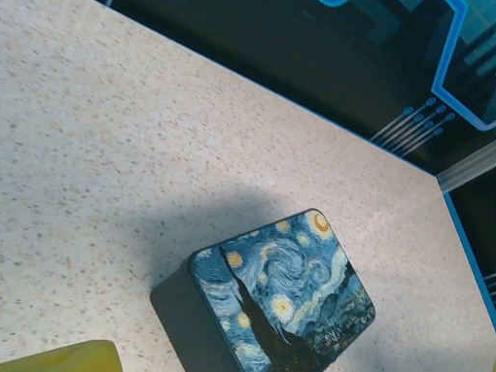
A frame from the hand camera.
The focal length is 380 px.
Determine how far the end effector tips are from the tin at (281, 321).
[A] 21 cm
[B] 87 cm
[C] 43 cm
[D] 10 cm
[A]

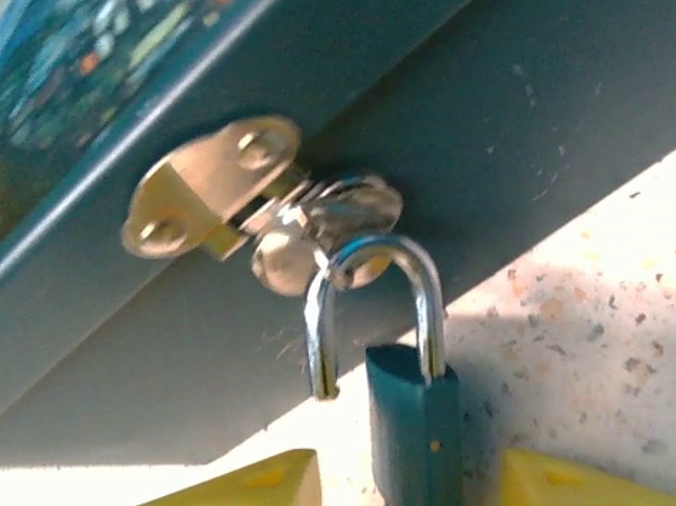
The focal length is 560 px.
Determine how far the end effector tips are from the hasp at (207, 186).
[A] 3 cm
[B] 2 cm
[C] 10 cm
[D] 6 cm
[D]

